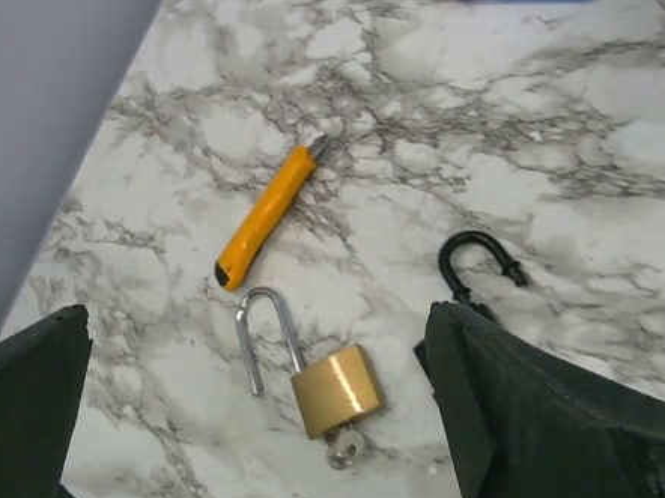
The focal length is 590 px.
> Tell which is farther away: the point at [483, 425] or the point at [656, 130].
point at [656, 130]
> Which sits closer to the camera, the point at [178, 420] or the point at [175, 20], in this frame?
point at [178, 420]
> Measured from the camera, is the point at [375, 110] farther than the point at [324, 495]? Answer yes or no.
Yes.
